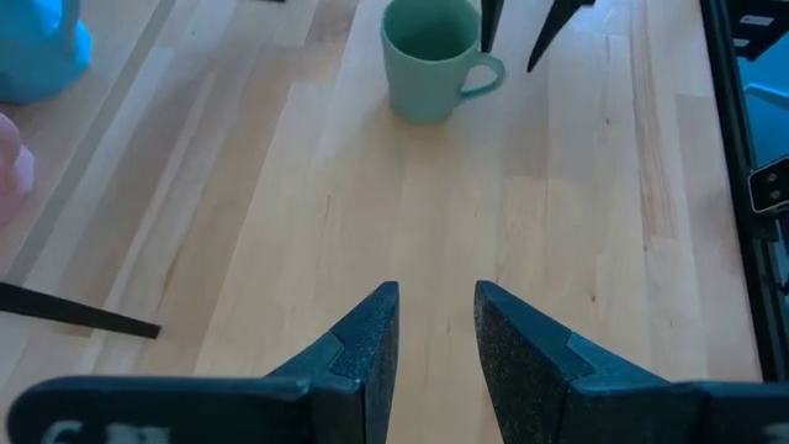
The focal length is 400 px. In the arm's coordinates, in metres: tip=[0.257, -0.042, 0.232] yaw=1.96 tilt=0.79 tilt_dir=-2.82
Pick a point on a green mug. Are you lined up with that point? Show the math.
Green mug: pixel (432, 31)
Where the gripper would land if lowered straight down: (394, 376)
Offset right in the picture ≈ 0.033 m
Offset up in the picture ≈ 0.307 m
Picture right, in the arm's axes = (cos(yaw), sin(yaw)) = (cos(1.96), sin(1.96)) = (-0.379, 0.925)
Picture up, in the arm's axes = (-sin(yaw), cos(yaw)) = (-0.925, -0.379)
Move = offset right · picture right + offset up · picture up = 0.033 · (-0.379, 0.925) + 0.307 · (-0.925, -0.379) = (-0.296, -0.086) m
Goal = tip + move = (0.257, -0.042) + (-0.296, -0.086) = (-0.039, -0.128) m
Length of the move = √((-0.296)² + (-0.086)²) = 0.308 m
Lined up (within 0.02 m)? 0.308 ≥ 0.02, so no
